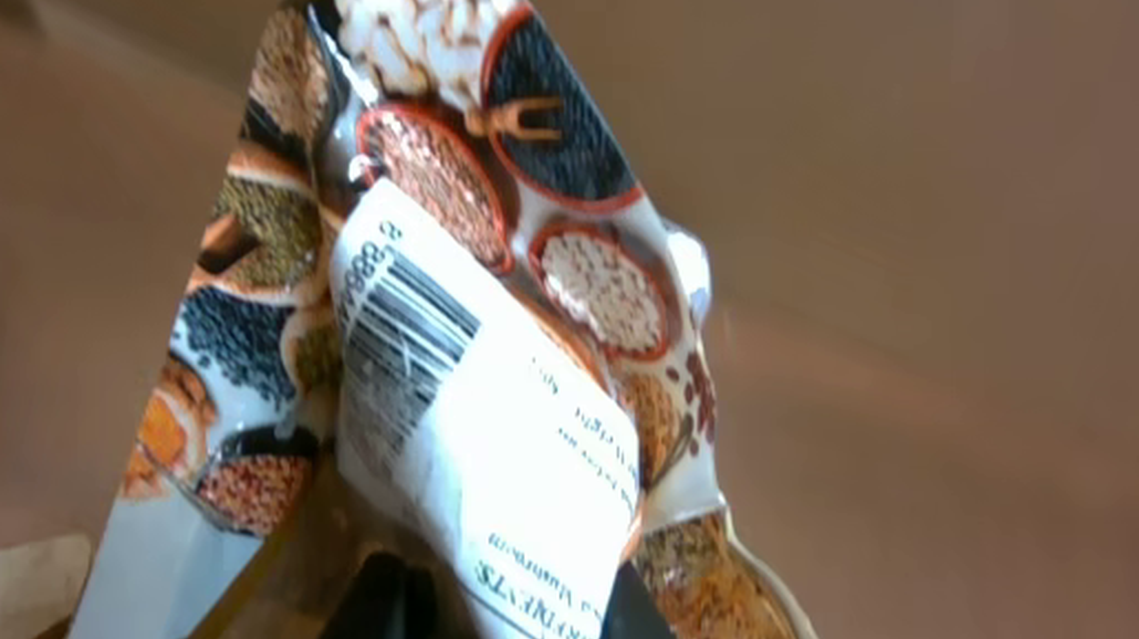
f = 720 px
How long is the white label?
1.9 inches

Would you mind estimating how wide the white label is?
1.2 inches

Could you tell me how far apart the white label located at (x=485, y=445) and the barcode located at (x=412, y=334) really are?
0.6 inches

